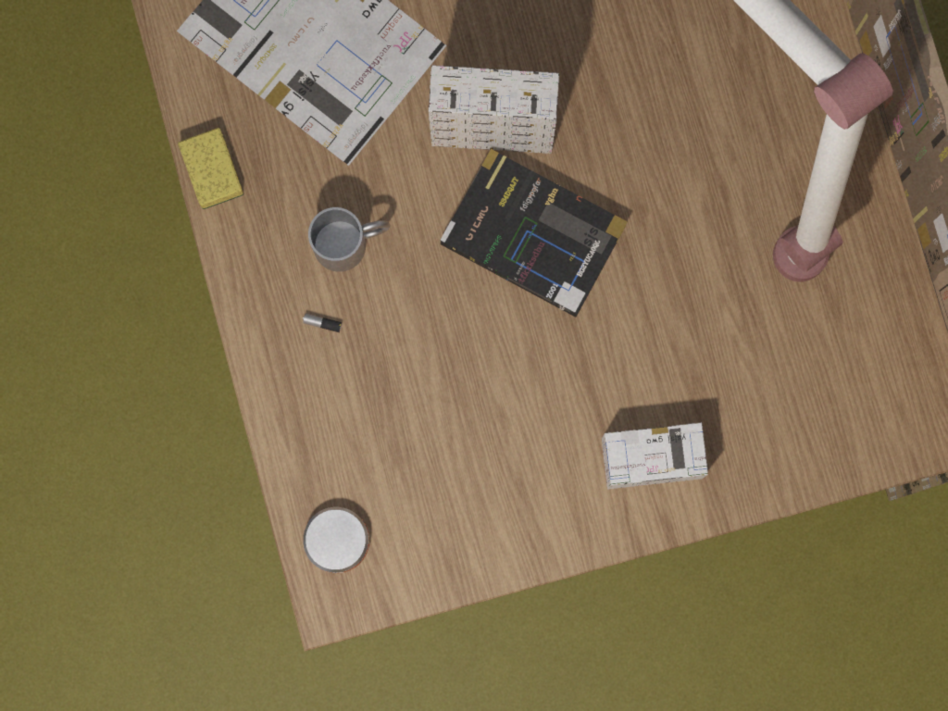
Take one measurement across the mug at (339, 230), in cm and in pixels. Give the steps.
Actual size ≈ 8.0 cm
Edge pixels: (319, 213), (364, 251)
Size in pixels = √((364 − 319)² + (251 − 213)²) = 59 px
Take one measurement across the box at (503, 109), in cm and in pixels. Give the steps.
Actual size ≈ 15.8 cm
Edge pixels: (428, 105), (555, 113)
Size in pixels = √((555 − 428)² + (113 − 105)²) = 127 px
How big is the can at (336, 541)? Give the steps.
Actual size ≈ 8.3 cm
Edge pixels: (336, 507), (336, 572)
Size in pixels = 572 − 507 = 65 px
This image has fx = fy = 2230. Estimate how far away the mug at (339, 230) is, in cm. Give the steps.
Depth = focal length × actual size ÷ size in pixels = 2230 × 8.0 ÷ 59 = 302.4 cm
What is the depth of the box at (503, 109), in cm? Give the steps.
Depth = focal length × actual size ÷ size in pixels = 2230 × 15.8 ÷ 127 = 277.4 cm
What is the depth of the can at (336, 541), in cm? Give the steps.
Depth = focal length × actual size ÷ size in pixels = 2230 × 8.3 ÷ 65 = 284.8 cm
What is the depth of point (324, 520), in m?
2.89
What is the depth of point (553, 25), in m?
3.00
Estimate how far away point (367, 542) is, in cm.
288.6
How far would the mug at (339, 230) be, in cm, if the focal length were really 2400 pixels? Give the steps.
Depth = focal length × actual size ÷ size in pixels = 2400 × 8.0 ÷ 59 = 325.4 cm
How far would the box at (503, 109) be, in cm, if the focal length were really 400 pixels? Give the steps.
Depth = focal length × actual size ÷ size in pixels = 400 × 15.8 ÷ 127 = 49.8 cm
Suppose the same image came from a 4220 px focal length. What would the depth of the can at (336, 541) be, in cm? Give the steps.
Depth = focal length × actual size ÷ size in pixels = 4220 × 8.3 ÷ 65 = 538.9 cm
